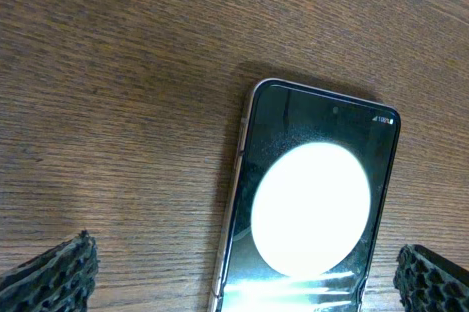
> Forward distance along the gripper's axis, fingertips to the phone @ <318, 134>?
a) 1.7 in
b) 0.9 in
a
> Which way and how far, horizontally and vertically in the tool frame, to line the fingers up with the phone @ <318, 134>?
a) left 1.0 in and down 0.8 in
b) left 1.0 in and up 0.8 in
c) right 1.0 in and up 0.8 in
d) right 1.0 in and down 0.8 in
c
